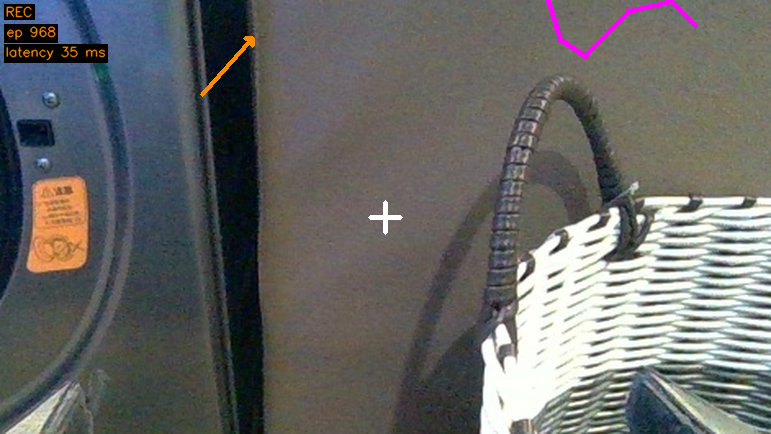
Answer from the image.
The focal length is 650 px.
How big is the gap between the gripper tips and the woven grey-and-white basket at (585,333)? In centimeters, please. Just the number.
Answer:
32.8
